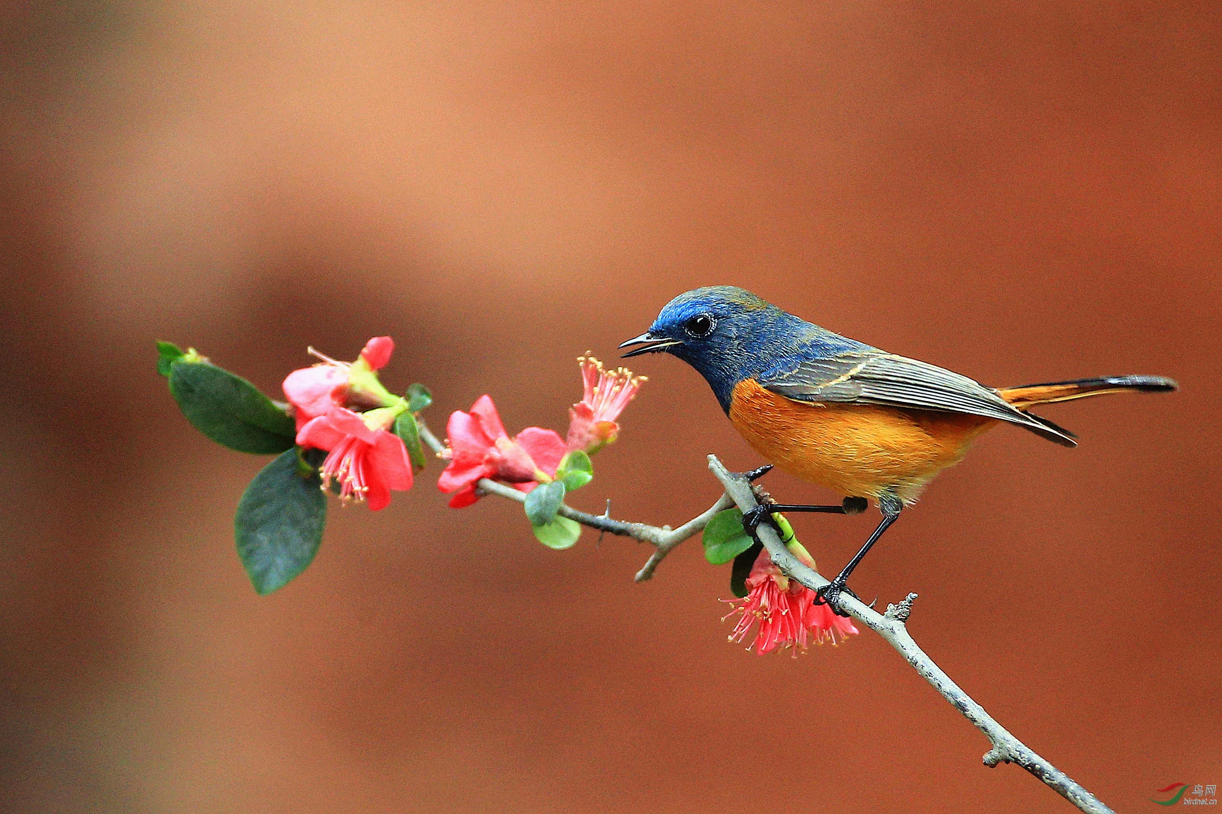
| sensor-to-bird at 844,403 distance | 34.1 cm. |
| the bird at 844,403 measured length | 14.8 cm. |
